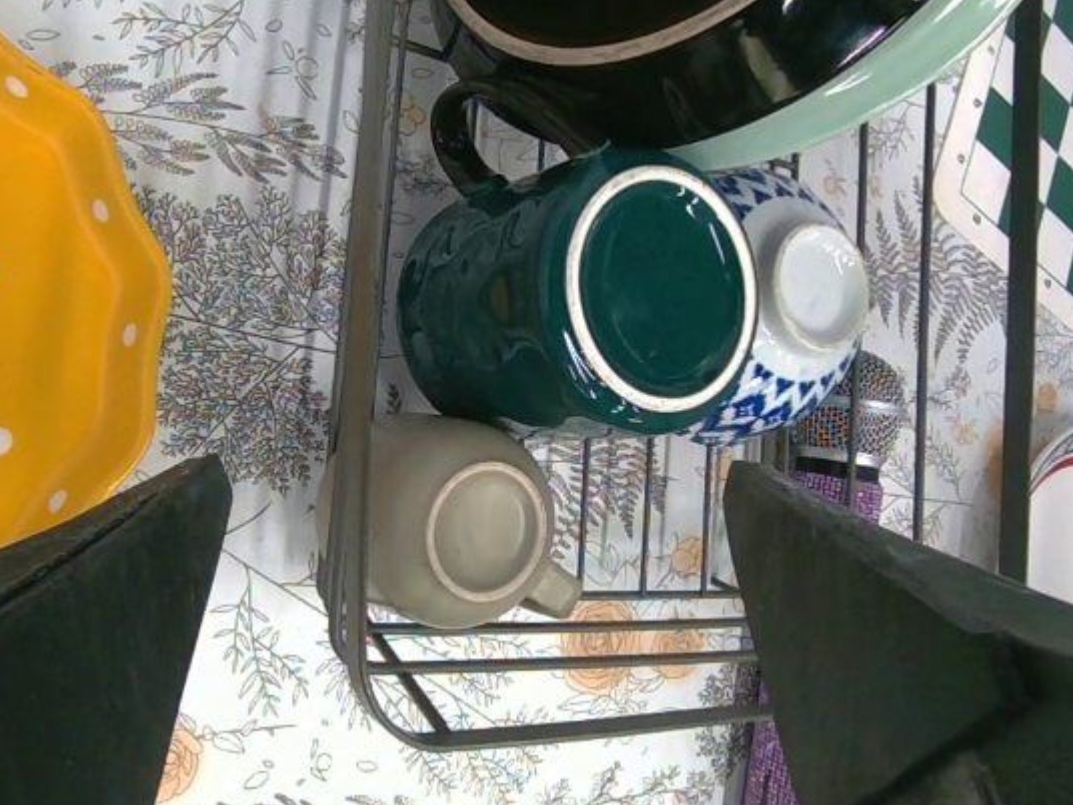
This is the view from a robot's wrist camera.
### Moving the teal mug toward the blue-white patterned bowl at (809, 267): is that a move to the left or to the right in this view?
right

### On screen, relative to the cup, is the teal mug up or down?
up

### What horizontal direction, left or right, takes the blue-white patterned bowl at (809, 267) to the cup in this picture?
left

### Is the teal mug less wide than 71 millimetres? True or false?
false

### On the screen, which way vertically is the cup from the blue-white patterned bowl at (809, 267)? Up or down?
down

